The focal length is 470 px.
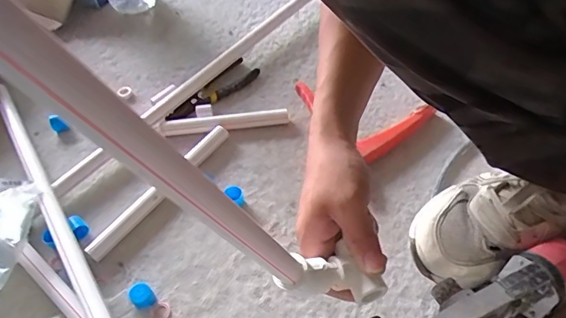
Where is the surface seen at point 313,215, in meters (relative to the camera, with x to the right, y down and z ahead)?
(0.026, 0.047, 0.390)

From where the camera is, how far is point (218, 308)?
0.490m

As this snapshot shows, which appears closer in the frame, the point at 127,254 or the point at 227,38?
the point at 127,254

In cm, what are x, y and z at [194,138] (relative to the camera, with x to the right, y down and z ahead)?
(-11.9, -2.7, 62.4)

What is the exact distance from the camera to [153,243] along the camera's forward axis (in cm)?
54.3

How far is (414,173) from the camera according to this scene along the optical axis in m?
0.587

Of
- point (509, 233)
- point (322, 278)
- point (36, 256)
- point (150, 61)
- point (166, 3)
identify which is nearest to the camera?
point (322, 278)

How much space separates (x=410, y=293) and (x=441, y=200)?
0.105m

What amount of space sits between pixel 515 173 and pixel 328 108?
182 mm

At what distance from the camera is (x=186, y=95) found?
672mm

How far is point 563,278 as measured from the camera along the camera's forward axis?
1.349ft

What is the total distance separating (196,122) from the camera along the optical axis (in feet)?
2.124

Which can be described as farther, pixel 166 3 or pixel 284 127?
pixel 166 3

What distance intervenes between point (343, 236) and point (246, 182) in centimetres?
21.7

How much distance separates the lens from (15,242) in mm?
499

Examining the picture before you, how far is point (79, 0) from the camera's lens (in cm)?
86.4

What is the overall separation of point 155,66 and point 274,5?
0.805 ft

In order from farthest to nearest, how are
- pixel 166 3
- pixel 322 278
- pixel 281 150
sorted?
pixel 166 3 > pixel 281 150 > pixel 322 278

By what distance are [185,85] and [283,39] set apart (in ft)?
0.661

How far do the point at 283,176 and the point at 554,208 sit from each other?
30.3cm

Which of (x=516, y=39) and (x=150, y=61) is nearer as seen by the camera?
(x=516, y=39)

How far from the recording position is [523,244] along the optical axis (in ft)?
1.472

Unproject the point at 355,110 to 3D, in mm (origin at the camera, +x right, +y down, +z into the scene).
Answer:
(70, -47, 447)
